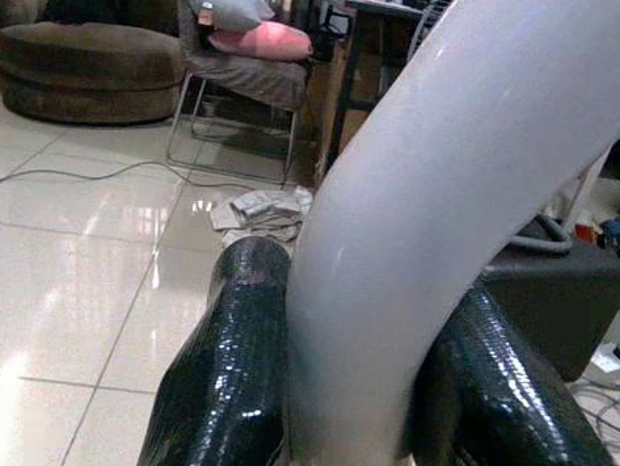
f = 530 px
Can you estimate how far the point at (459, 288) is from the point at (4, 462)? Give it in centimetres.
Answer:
90.4
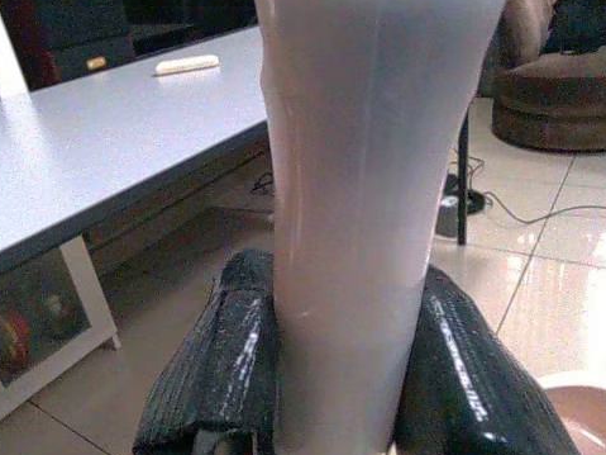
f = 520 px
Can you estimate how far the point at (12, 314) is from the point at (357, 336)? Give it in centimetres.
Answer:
123.1
